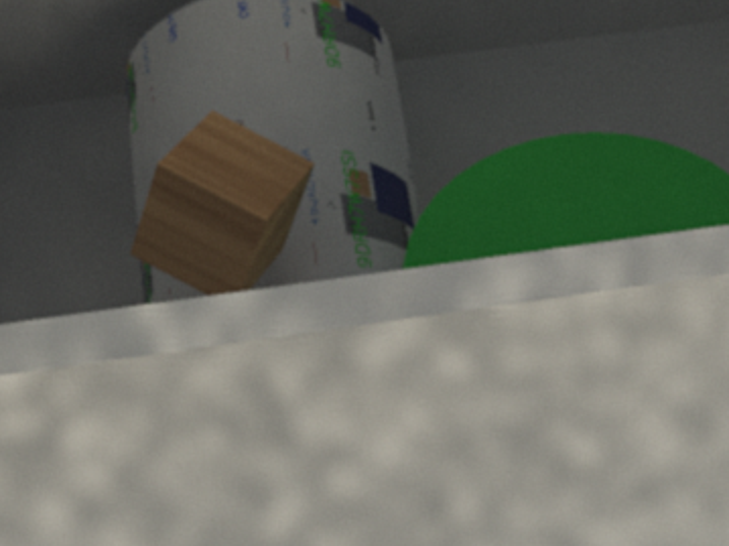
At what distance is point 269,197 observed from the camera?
0.361 m

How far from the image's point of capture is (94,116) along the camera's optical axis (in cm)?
50.0

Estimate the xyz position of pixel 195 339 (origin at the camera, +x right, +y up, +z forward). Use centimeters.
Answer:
(-2.3, -0.9, 22.4)

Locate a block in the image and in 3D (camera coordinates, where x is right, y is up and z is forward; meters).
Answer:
[220, 208], at (-0.031, 0.014, 0.358)

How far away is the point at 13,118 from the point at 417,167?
12.3 centimetres

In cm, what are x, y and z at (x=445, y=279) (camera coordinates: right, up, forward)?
(1.1, -0.1, 22.7)

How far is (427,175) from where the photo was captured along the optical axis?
1.598 feet

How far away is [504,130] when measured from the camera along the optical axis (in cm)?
49.3

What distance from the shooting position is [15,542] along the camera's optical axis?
279 mm

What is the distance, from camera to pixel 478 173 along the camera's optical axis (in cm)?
41.9

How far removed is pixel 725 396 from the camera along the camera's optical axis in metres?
0.267

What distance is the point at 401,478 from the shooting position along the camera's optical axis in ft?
0.914
